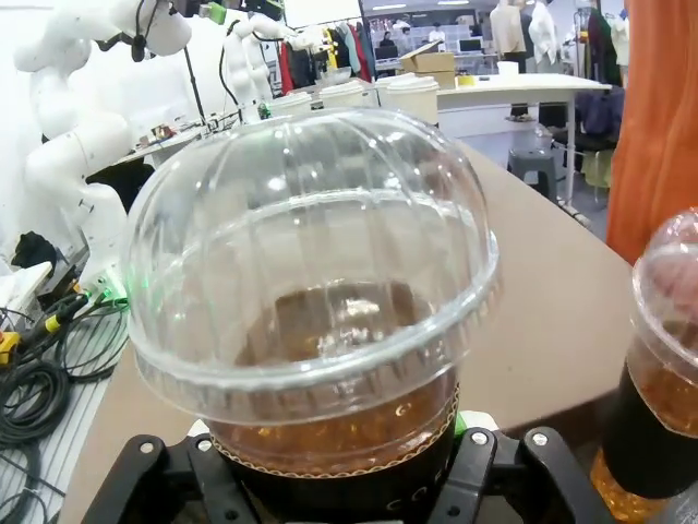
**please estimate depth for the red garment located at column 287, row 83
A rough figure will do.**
~390 centimeters.

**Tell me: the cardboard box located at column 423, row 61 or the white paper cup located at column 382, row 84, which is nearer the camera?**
The white paper cup.

